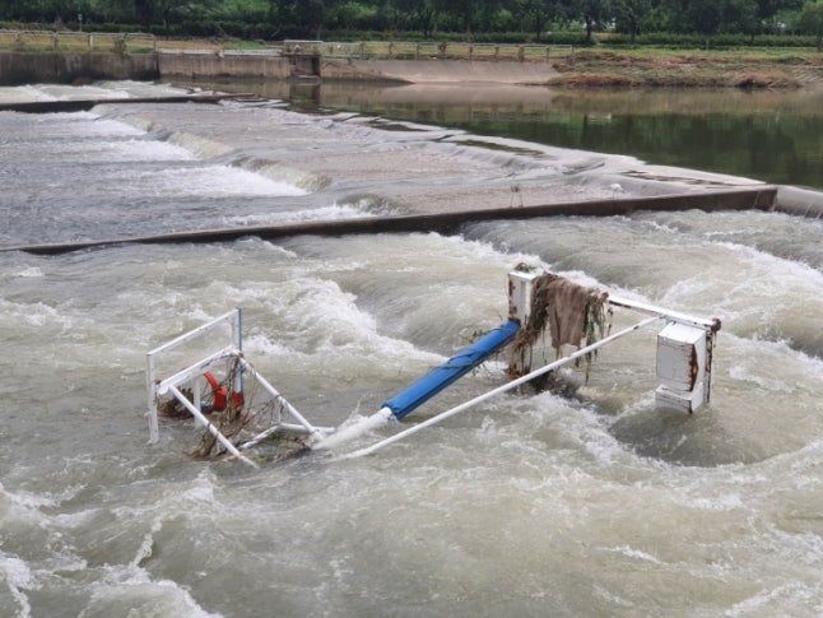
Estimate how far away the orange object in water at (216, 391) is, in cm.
934.4
